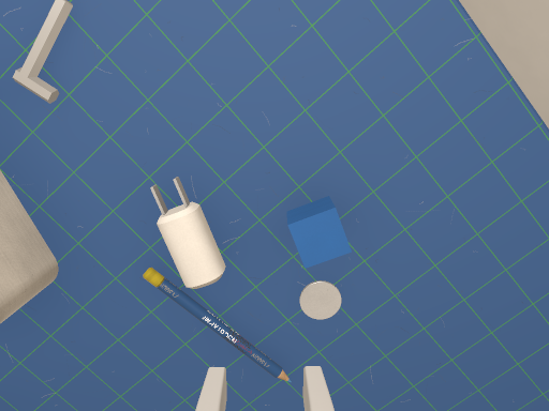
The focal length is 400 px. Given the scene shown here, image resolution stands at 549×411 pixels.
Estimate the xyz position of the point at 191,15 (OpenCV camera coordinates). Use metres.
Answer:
(-0.041, -0.094, 0.197)

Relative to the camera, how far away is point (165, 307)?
0.237m

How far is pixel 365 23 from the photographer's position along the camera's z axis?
0.647 feet

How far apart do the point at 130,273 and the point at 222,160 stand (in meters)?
0.087

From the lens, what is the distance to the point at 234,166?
21.6cm

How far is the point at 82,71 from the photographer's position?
0.204 metres

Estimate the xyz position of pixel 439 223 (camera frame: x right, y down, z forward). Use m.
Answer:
(0.092, 0.010, 0.223)

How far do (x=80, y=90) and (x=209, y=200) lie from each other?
8.7cm

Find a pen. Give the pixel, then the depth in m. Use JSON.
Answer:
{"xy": [214, 323], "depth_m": 0.232}

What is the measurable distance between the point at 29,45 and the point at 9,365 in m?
0.191

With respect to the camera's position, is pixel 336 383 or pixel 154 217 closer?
pixel 154 217

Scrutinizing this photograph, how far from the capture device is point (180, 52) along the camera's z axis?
0.201 m

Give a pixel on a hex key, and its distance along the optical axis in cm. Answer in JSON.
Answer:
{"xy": [43, 51], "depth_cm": 19.6}

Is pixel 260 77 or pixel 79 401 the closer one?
pixel 260 77

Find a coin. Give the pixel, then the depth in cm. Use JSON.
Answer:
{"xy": [320, 300], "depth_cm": 23.3}

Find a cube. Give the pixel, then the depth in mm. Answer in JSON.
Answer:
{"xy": [317, 231], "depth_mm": 198}

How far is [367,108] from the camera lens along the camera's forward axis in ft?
0.681

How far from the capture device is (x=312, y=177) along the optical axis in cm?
21.7

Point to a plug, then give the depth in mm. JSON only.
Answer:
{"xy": [190, 240], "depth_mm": 203}

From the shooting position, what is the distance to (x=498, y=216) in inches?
8.73

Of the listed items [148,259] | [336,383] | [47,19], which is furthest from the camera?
[336,383]

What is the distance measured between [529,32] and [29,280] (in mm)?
811
